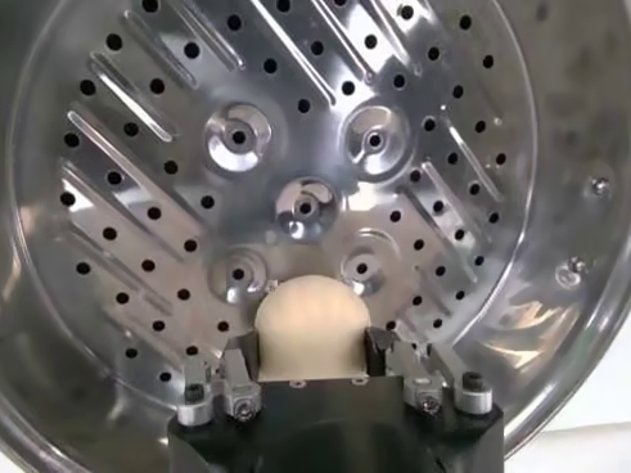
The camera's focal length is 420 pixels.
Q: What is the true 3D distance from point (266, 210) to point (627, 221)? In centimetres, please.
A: 17.4
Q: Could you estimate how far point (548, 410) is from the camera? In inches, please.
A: 8.6
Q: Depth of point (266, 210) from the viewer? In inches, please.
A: 8.8
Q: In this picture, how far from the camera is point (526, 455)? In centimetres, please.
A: 51.3
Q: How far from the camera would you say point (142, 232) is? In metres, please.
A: 0.211
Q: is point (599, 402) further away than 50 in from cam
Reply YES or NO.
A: NO
